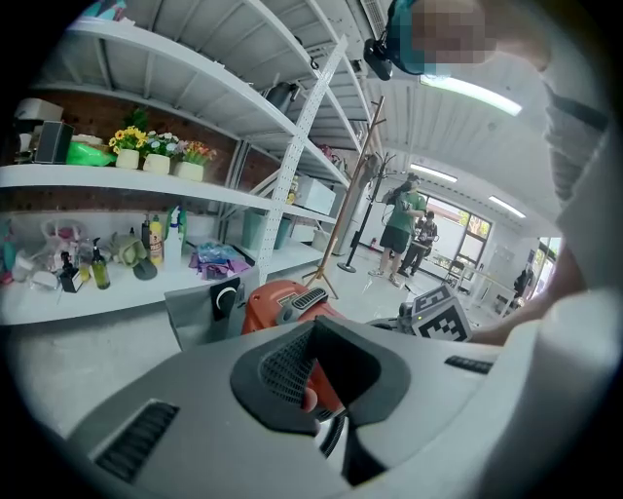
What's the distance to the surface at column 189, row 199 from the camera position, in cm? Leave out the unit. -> 86.3
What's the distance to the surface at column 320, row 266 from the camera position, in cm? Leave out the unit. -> 114.7
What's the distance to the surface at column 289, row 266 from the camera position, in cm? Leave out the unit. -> 116.4
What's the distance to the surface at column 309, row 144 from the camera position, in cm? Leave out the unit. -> 78.8
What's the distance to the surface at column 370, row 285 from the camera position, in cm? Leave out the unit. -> 178.9
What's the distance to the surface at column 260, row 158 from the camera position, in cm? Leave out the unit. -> 120.9
